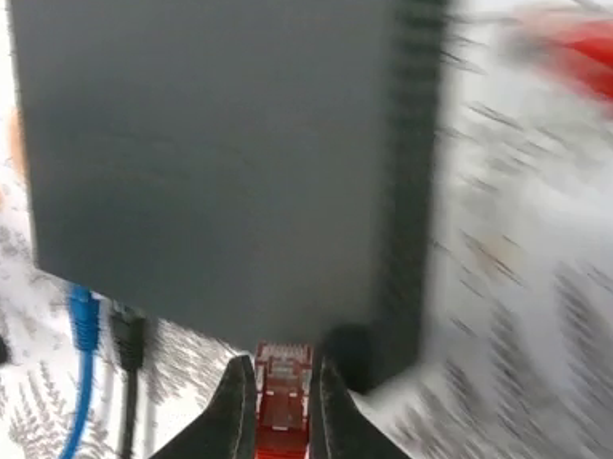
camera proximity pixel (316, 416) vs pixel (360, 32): pixel (316, 416)
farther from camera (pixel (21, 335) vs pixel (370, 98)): pixel (21, 335)
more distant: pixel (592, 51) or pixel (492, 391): pixel (492, 391)
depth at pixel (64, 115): 20.8 cm
